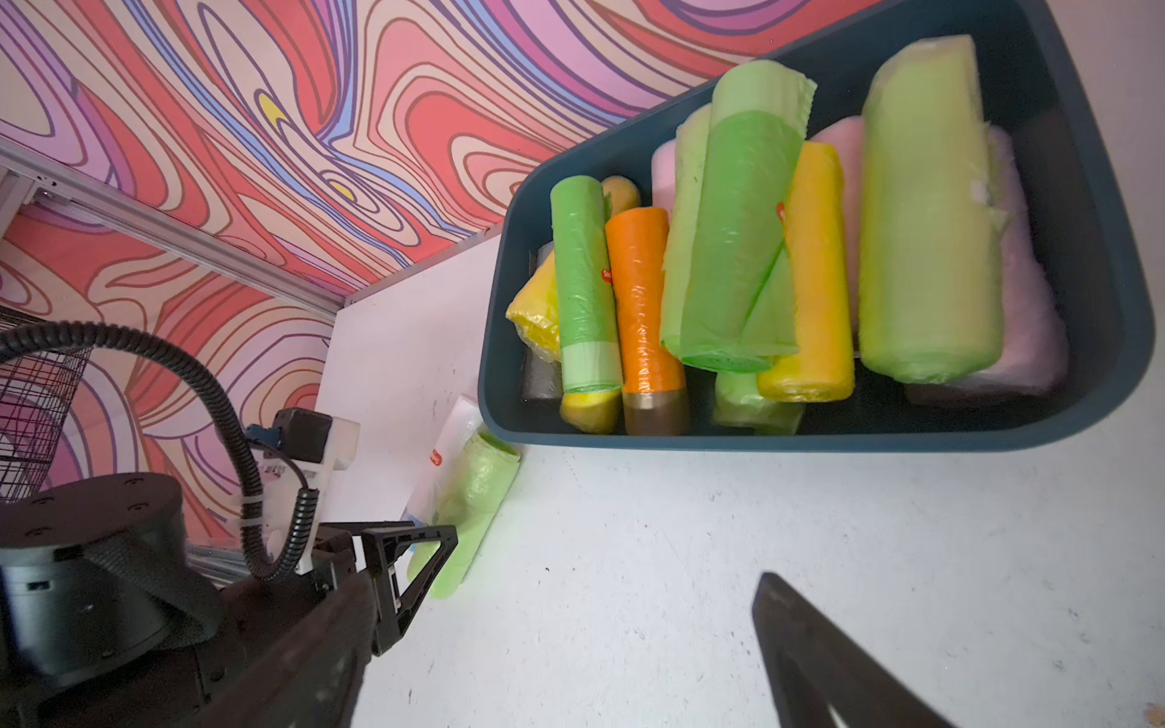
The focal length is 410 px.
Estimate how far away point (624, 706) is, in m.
0.280
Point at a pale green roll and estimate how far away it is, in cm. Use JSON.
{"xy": [483, 474], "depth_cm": 35.7}
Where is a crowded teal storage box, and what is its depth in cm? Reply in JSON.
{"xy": [1033, 94], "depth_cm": 20.0}
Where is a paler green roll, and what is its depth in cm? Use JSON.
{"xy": [588, 335], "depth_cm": 28.5}
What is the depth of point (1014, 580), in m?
0.198
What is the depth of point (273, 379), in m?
0.676
